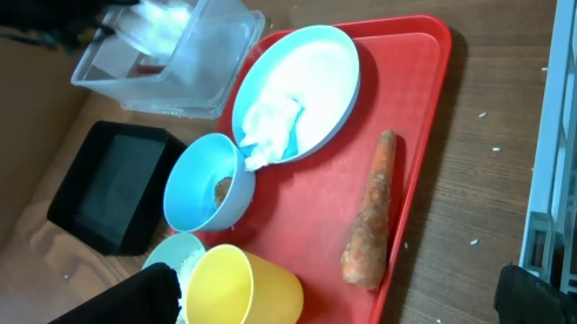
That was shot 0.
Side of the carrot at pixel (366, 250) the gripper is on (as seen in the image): left
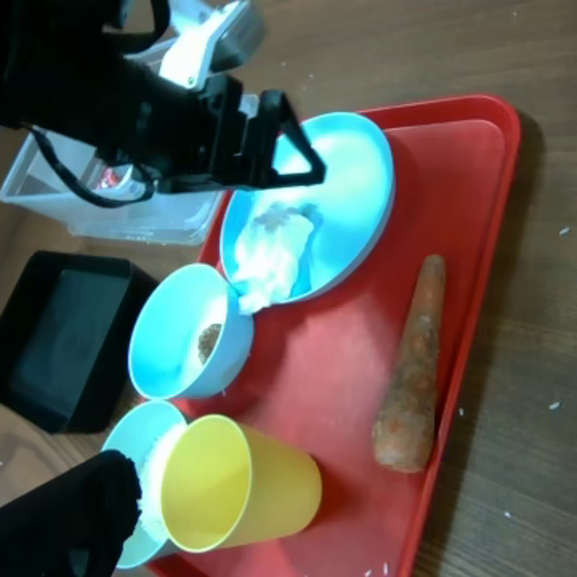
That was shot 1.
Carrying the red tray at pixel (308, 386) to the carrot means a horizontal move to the right in the frame.
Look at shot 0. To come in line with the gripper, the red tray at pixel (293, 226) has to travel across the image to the right.
